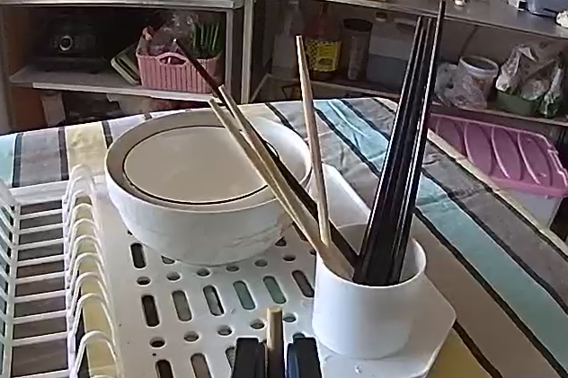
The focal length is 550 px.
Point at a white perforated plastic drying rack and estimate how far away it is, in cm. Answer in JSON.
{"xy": [39, 334], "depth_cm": 34.3}
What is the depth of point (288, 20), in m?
1.60
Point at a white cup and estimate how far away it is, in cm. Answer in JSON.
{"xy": [358, 321], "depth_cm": 32.4}
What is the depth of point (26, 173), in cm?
52.0
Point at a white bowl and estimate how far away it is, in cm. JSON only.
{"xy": [178, 204], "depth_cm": 35.9}
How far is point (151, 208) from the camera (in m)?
0.35
